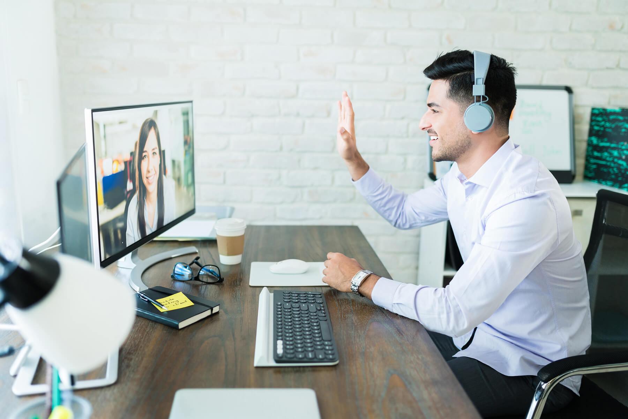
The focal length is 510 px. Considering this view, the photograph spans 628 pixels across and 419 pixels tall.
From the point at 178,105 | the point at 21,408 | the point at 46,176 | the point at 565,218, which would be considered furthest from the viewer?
the point at 46,176

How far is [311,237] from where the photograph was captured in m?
1.73

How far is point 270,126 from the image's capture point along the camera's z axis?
7.59 ft

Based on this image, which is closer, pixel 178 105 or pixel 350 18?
pixel 178 105

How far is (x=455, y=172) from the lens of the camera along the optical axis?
152 cm

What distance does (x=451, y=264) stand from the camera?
2248 mm

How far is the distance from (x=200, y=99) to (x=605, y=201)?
164 centimetres

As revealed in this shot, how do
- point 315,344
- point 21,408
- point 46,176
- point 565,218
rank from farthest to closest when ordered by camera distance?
point 46,176 → point 565,218 → point 315,344 → point 21,408

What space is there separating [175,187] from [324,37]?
1.14m

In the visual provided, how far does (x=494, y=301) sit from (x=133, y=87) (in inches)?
70.6

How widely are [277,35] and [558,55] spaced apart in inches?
51.1

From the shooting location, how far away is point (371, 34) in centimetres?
226

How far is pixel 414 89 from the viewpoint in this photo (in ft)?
7.61

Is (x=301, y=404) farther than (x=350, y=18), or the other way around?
(x=350, y=18)

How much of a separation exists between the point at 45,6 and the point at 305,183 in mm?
1289

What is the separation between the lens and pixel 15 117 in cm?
170

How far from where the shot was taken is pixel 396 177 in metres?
2.40

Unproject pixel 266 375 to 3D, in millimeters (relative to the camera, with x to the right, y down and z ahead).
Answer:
(-78, 274, 835)

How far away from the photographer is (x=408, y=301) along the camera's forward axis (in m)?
1.08

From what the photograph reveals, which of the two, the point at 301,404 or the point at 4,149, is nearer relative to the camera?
the point at 301,404

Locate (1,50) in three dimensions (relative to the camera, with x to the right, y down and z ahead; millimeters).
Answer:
(-997, -509, 1618)

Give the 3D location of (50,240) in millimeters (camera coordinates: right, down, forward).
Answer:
(-930, 111, 1787)

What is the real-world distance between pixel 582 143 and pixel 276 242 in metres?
1.68
